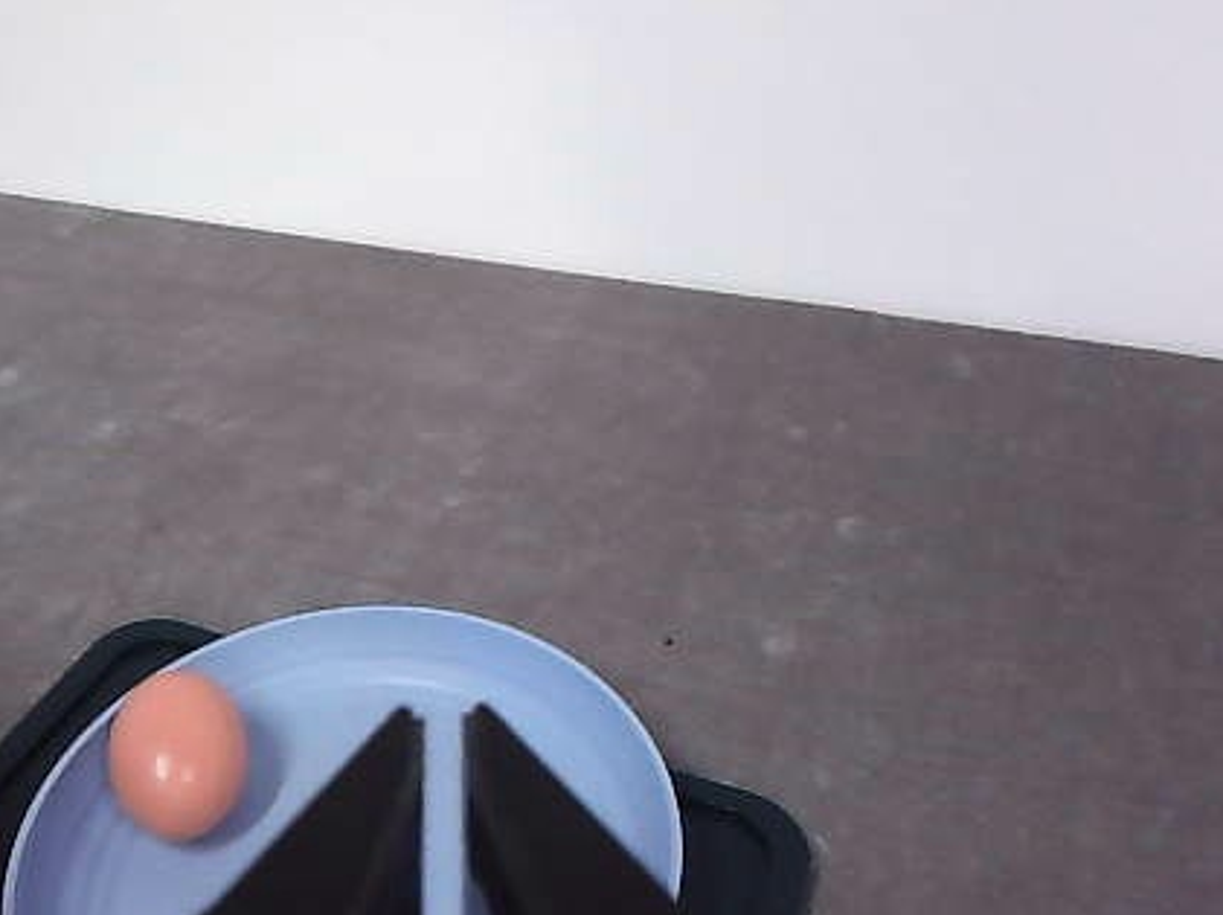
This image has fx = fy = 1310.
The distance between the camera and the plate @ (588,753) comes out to four hundred thirty millimetres.
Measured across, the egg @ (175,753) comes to forty-three millimetres.
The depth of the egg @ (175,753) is four hundred nine millimetres.
